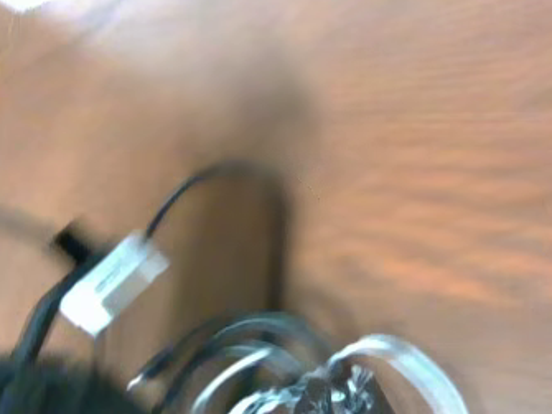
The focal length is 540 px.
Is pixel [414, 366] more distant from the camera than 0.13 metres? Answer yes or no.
yes

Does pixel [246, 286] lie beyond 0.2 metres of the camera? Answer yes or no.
yes

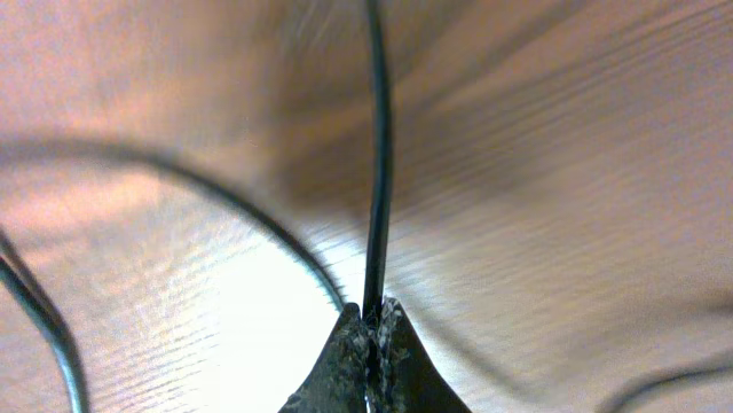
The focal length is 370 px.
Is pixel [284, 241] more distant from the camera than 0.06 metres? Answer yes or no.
yes

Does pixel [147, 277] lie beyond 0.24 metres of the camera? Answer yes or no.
no

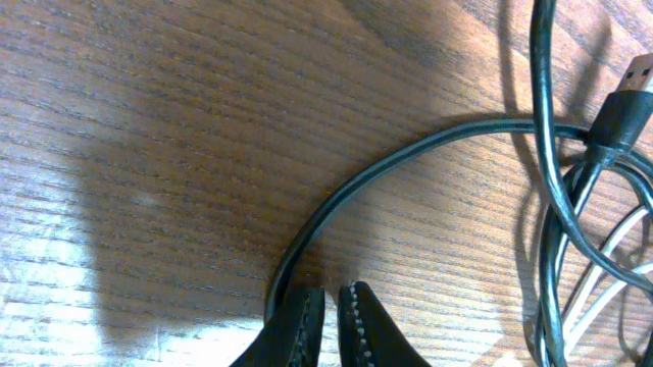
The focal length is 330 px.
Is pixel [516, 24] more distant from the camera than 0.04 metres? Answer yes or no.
yes

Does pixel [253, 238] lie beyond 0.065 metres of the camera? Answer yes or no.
yes

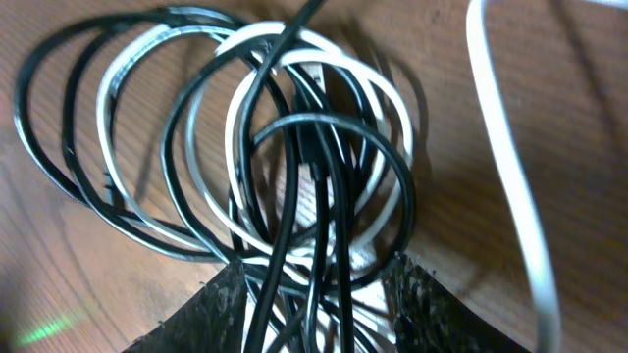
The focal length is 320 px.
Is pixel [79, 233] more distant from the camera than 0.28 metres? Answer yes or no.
no

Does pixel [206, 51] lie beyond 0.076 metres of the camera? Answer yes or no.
yes

